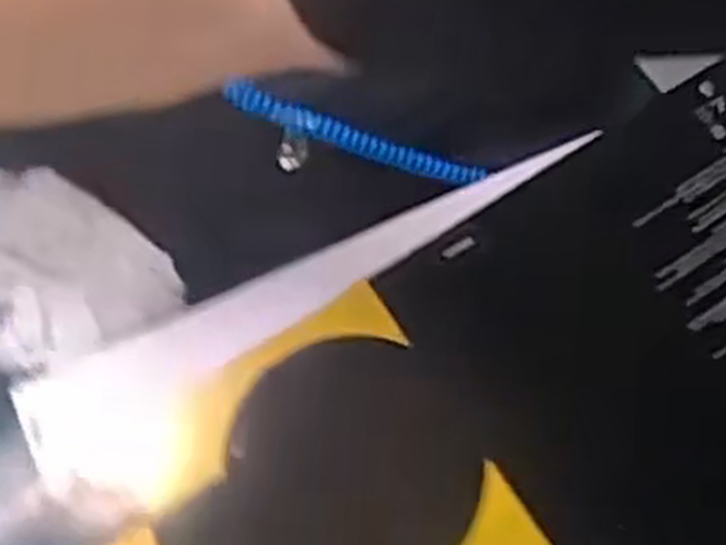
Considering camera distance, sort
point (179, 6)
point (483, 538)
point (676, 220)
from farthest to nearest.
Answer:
1. point (676, 220)
2. point (483, 538)
3. point (179, 6)

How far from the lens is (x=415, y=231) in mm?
442

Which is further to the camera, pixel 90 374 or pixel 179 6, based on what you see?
pixel 90 374

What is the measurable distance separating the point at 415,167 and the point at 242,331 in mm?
95

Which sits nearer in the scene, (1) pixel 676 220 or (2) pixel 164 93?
(2) pixel 164 93

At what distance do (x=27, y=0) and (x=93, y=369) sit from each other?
16.3 cm

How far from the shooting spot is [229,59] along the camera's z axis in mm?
321

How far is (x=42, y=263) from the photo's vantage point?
41.9 centimetres

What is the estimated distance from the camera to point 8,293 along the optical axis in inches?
16.54

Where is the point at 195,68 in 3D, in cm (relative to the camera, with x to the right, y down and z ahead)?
(-4.9, -6.0, 32.3)

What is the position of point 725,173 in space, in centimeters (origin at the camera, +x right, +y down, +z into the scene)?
(14.7, -4.0, 45.1)

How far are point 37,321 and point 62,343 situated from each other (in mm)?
13

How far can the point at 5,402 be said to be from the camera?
0.42 m

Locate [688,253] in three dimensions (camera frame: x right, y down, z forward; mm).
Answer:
(129, -8, 441)

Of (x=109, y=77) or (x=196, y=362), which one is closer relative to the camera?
(x=109, y=77)

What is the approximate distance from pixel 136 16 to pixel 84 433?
0.588 feet

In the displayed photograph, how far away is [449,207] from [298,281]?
0.221ft

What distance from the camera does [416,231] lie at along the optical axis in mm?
442

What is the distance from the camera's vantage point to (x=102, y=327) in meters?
0.42

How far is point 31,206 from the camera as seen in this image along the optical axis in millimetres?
415

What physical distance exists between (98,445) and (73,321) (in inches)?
1.89

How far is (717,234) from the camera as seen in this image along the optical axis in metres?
0.44

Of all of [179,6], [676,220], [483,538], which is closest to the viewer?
[179,6]
